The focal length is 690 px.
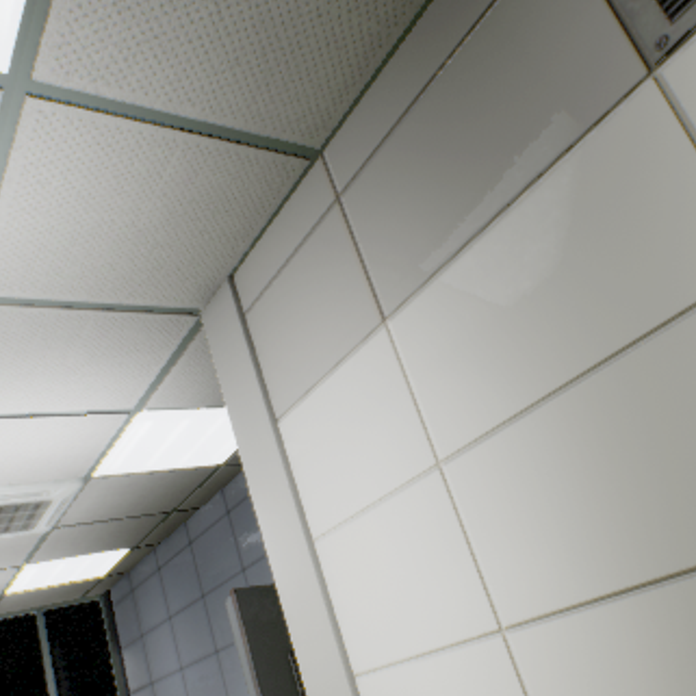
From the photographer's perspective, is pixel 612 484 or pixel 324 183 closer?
pixel 612 484

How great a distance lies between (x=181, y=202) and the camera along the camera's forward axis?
2.50 metres

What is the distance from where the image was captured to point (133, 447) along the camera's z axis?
4.30m

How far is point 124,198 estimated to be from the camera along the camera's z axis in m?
2.39

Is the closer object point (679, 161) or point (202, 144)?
point (679, 161)

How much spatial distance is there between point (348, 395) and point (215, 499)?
12.2 ft

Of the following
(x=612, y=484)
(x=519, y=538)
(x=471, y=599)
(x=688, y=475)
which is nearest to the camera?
(x=688, y=475)

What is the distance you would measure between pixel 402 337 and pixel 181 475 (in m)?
3.35

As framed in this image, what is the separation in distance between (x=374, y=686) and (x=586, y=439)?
3.92ft

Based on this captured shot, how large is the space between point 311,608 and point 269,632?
0.39 m

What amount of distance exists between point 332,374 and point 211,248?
2.48 ft

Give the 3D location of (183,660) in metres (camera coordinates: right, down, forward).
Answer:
(-1.55, 2.95, 6.22)

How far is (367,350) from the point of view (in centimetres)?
232

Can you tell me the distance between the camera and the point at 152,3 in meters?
1.84

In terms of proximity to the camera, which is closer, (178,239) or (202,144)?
(202,144)

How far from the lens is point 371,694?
225cm

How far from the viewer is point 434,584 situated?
2.04m

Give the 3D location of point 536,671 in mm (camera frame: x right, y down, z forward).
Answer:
(495, 854, 1748)

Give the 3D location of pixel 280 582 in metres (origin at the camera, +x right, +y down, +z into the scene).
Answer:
(-0.27, 0.93, 2.64)

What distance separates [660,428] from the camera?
1529 millimetres

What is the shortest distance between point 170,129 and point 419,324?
969 mm

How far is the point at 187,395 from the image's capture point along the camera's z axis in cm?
389

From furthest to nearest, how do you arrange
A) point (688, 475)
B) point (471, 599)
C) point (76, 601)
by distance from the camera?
1. point (76, 601)
2. point (471, 599)
3. point (688, 475)
